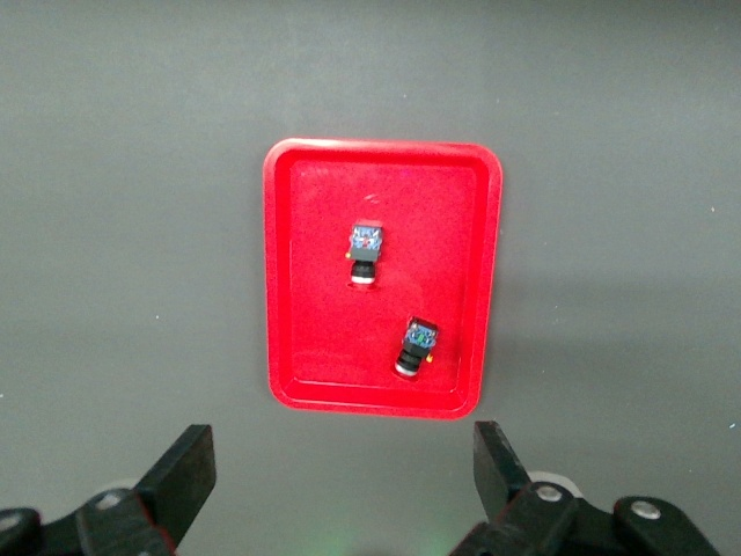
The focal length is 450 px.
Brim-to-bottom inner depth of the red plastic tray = 2.3 cm
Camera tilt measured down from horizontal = 76°
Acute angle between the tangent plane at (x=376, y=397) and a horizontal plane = 60°
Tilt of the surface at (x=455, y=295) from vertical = 90°
